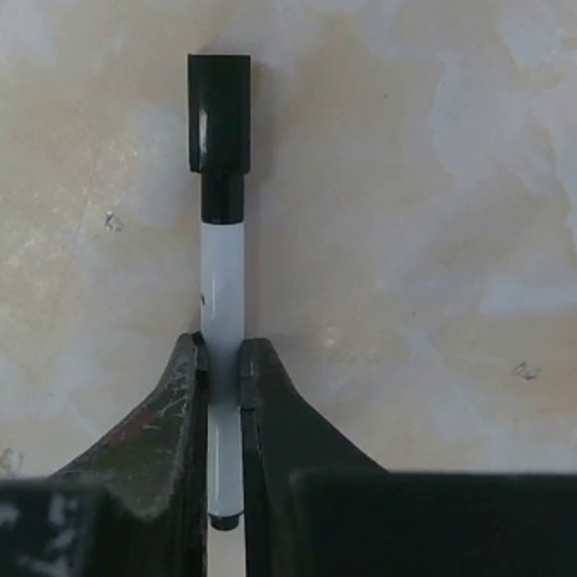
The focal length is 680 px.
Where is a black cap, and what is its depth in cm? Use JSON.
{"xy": [218, 74], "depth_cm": 13.0}
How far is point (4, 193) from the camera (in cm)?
14.2
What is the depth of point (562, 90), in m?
0.145
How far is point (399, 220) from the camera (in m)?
0.149
